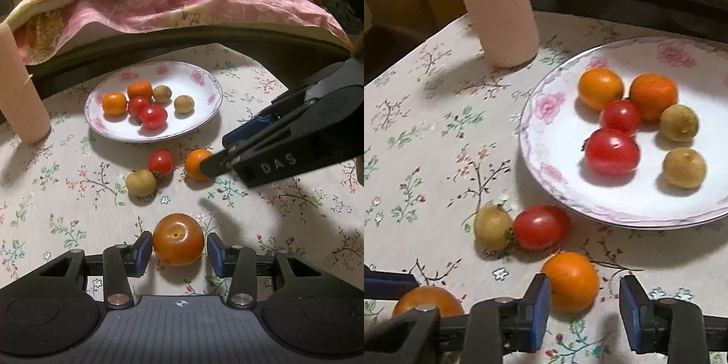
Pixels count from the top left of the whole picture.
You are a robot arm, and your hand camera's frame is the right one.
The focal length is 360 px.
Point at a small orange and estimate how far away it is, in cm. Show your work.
Location: (572, 281)
Edges: (564, 251), (581, 313)
Span in pixels = √((581 − 564)² + (313 − 251)²) = 64 px
Real span ≈ 3.4 cm
Depth = focal length × real span ÷ span in pixels = 360 × 3.4 ÷ 64 = 19.1 cm
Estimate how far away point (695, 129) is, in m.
0.229
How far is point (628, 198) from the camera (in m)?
0.224
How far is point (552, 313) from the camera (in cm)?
19.6
